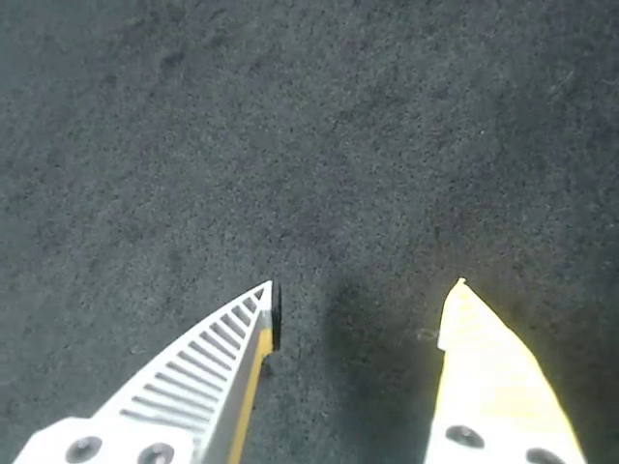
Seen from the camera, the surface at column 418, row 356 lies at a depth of 13.6 cm.
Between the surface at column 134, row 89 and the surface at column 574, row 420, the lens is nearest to the surface at column 574, row 420.
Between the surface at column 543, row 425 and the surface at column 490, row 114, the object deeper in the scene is the surface at column 490, row 114.
